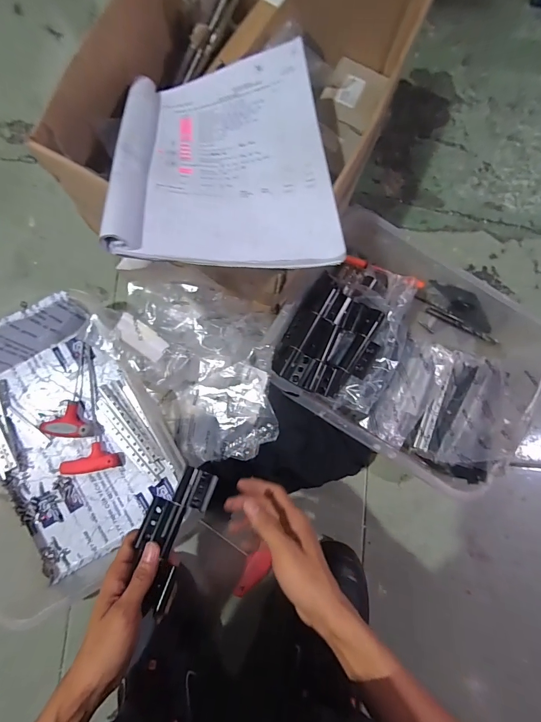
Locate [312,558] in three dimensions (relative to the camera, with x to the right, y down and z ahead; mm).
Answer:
(41, 189, 337)

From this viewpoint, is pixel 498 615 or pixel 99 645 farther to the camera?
pixel 498 615

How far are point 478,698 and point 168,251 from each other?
2.202 feet

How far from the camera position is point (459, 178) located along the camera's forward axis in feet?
1.828

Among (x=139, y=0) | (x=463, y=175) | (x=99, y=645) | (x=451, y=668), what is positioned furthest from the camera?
(x=463, y=175)

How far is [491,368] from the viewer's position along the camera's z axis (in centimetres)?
46.2

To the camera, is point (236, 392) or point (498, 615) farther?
point (498, 615)

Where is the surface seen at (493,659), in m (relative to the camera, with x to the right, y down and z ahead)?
(0.305, 0.408, 0.481)

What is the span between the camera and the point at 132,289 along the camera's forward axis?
1.702ft

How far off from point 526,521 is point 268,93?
2.189 feet

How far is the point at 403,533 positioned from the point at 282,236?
1.455ft

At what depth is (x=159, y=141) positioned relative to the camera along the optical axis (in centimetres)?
38.9

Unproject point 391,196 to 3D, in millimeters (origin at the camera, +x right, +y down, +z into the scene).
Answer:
(191, -259, 554)

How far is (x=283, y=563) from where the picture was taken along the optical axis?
0.335 m

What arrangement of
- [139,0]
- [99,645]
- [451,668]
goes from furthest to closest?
[451,668] > [139,0] > [99,645]

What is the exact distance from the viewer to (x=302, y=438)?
0.457 meters

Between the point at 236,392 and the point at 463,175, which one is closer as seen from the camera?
the point at 236,392

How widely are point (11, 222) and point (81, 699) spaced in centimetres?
59.0

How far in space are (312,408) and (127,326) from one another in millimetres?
260

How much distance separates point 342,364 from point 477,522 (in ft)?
1.003

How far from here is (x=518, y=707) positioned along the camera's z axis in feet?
1.532

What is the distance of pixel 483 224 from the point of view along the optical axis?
55.6 cm

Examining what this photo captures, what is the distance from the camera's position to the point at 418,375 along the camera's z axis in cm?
49.5
